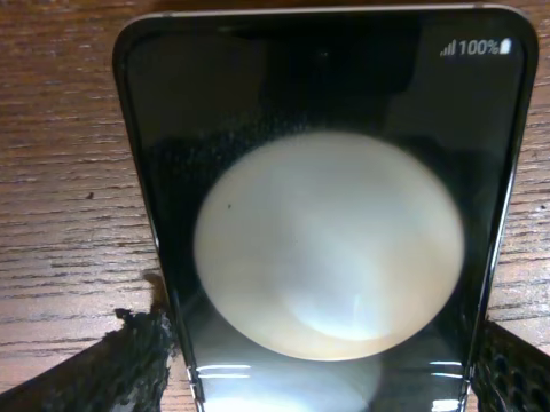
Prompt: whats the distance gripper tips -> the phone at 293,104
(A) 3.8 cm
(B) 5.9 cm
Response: B

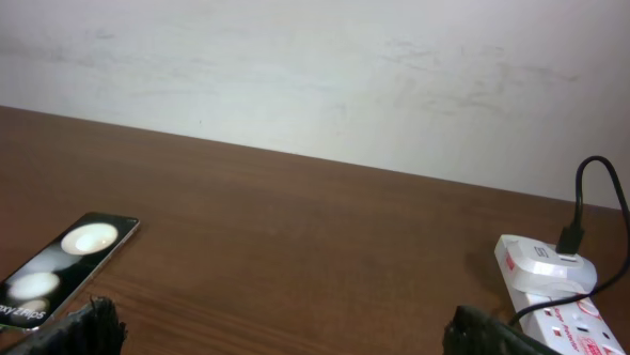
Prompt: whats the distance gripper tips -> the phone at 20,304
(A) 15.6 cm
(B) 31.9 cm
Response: B

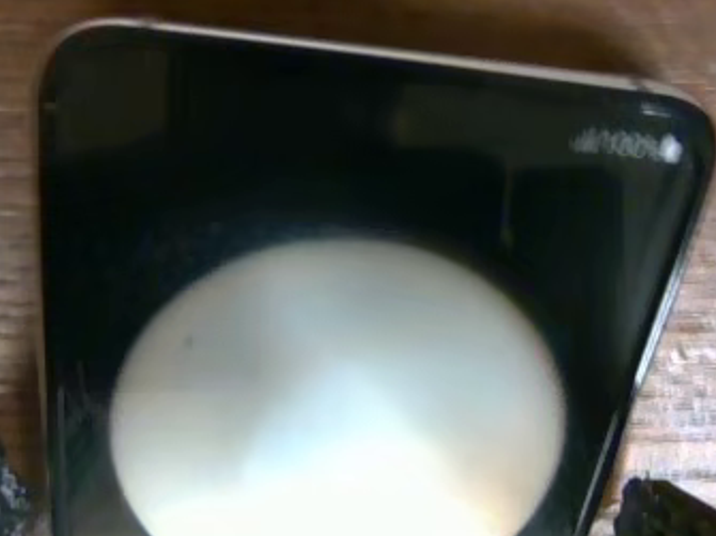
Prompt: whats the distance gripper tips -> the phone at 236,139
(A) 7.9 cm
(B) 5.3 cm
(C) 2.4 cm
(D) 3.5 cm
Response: B

